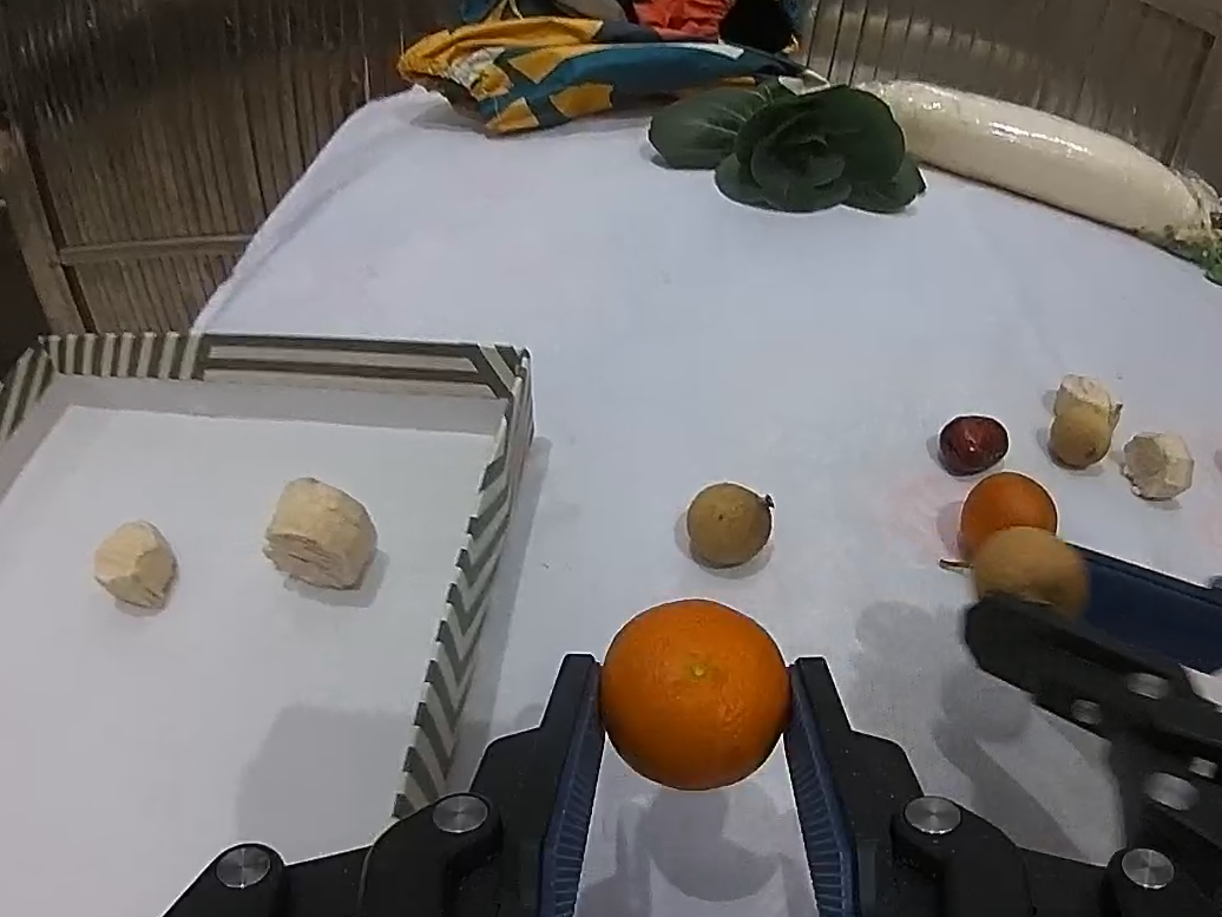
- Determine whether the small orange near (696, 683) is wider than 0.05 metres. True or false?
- False
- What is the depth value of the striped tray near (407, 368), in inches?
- 8.8 inches or so.
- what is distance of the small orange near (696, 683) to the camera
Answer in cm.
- Somewhere near 10.6 centimetres.
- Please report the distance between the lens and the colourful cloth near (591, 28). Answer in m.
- Roughly 0.430 metres from the viewpoint.
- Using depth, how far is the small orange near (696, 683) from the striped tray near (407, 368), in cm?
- Roughly 16.6 centimetres in a straight line.
